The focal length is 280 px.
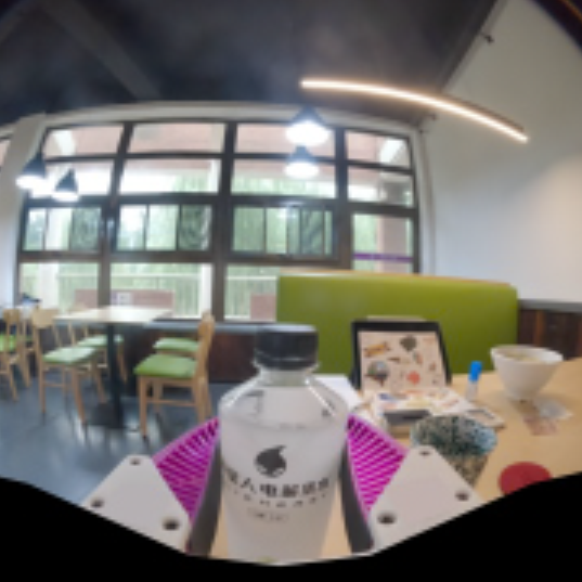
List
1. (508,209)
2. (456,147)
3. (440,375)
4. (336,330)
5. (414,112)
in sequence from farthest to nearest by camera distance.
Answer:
(414,112) → (456,147) → (508,209) → (336,330) → (440,375)

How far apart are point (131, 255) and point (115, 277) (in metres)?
0.299

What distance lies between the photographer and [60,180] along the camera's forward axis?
68.37 inches

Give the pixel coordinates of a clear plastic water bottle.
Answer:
(281, 450)

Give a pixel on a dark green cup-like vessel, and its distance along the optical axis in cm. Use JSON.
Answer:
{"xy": [453, 440], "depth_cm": 22.7}

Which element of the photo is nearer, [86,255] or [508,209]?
[508,209]

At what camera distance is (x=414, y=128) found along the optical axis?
9.864 ft

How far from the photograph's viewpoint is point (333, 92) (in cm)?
260.8

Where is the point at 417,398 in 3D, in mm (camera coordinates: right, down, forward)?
(266, 219, 520)

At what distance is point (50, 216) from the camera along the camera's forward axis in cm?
223.9

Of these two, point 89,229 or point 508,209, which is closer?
point 508,209

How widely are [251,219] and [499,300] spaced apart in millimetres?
2399

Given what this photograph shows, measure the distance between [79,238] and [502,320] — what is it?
3.698m

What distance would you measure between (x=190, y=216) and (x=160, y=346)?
142.4 cm

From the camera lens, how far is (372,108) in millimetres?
2838

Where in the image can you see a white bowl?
[525,369]

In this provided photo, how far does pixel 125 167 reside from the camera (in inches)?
101.04

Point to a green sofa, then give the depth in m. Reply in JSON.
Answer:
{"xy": [404, 297], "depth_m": 1.219}

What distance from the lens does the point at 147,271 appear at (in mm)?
2660

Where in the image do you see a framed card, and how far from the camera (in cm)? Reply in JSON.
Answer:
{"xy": [401, 356], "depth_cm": 63.4}

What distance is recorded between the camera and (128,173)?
258.1 centimetres

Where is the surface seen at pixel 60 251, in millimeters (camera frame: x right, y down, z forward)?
(-2516, -476, 2315)
